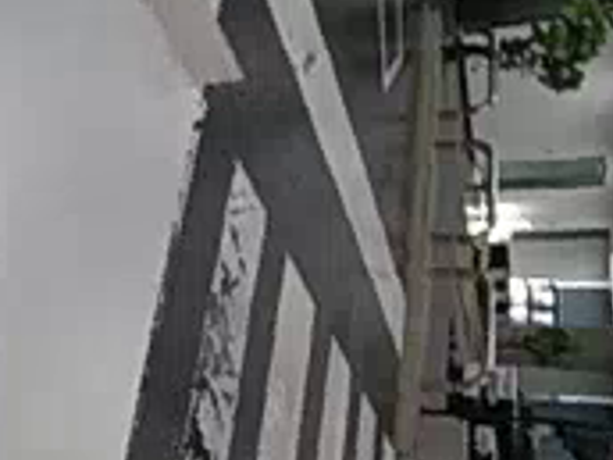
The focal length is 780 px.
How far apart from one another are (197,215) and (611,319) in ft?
38.370

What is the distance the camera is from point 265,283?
328.5 centimetres

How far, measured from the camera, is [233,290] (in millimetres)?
2905

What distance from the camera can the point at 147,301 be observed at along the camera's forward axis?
62.9cm

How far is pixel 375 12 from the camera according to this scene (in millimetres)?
5875

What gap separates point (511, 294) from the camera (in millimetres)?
13368

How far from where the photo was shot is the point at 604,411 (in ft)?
42.893

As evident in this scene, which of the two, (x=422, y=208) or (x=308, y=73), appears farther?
(x=422, y=208)

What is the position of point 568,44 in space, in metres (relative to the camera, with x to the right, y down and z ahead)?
(2.512, -1.790, 8.161)

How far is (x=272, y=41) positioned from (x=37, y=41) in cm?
304.8

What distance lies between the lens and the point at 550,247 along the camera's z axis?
515.32 inches

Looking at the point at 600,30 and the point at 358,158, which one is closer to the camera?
the point at 358,158

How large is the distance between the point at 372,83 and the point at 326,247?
72.42 inches

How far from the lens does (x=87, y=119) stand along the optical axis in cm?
55.5

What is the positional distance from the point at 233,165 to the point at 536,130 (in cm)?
970.0

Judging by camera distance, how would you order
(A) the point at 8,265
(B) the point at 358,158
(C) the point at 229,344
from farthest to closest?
(B) the point at 358,158
(C) the point at 229,344
(A) the point at 8,265

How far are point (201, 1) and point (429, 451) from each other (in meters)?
6.407

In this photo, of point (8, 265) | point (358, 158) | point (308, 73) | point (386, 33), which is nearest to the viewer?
point (8, 265)

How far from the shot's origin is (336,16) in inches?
185.05

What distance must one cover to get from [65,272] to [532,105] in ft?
38.338

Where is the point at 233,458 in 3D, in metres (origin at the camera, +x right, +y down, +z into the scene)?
(-0.278, 0.858, 2.841)

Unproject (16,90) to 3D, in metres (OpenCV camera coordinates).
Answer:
(-0.182, -0.087, 0.474)

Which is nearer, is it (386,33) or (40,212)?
(40,212)
